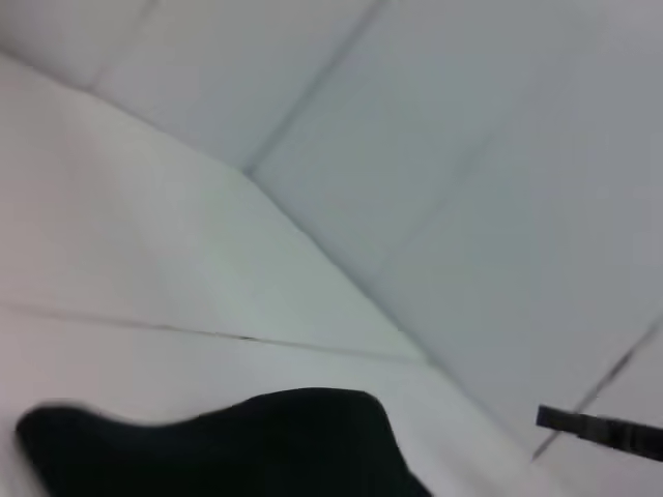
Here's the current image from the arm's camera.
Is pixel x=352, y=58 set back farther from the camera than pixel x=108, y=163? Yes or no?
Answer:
yes
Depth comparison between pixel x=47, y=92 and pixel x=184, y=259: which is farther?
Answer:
Pixel x=47, y=92, it's more distant.
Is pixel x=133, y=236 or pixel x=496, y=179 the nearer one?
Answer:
Looks like pixel x=133, y=236.
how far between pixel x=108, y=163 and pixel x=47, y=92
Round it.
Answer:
~6 inches
